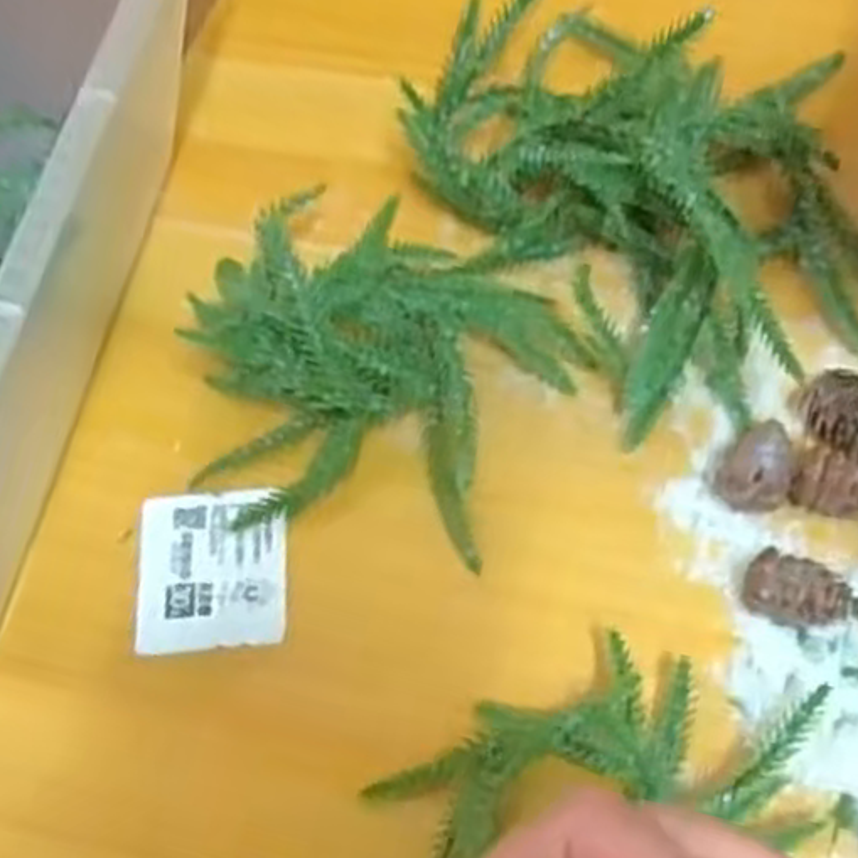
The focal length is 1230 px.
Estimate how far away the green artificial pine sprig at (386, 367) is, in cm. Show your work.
Opposite edges: (263, 211), (571, 391)
Physical size: about 12.3 cm
Size in the image = sqrt((571 - 263)^2 + (391 - 211)^2) = 357 px
Depth = focal length * physical size / size in the image = 1230 * 12.3 / 357 = 42.4 cm
